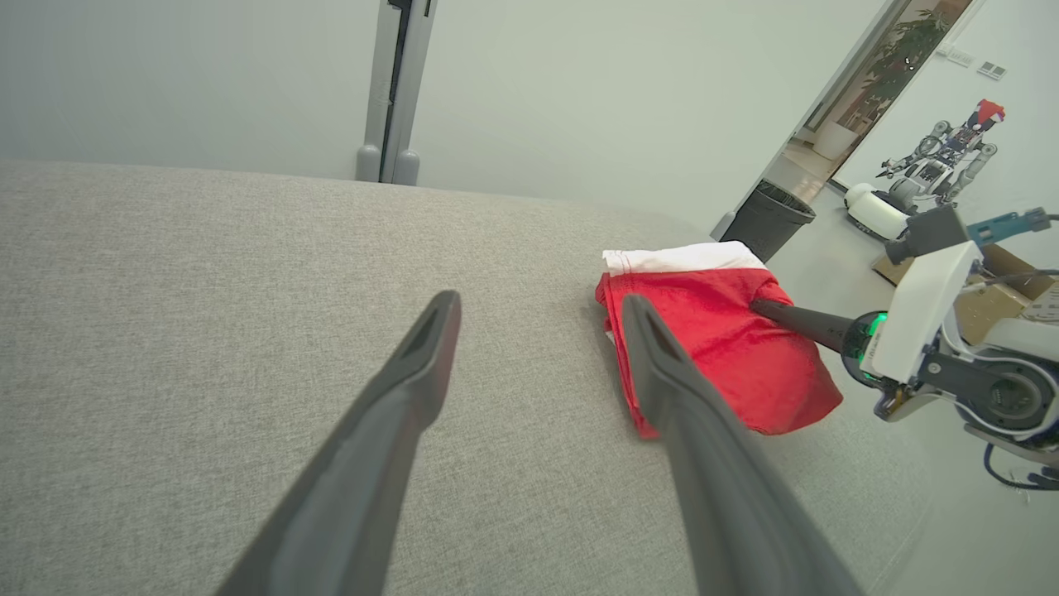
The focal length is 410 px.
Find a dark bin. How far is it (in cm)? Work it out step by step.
Pixel: (765, 219)
Edges: (741, 206), (787, 240)
Size in pixels = √((787 - 741)² + (240 - 206)²) = 57 px
True size ≈ 18.5 cm
Distance from the camera = focal length × true size / size in pixels = 410 × 18.5 / 57 = 133.1 cm
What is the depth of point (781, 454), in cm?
32.1
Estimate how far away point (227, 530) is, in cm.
16.2
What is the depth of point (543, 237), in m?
0.43
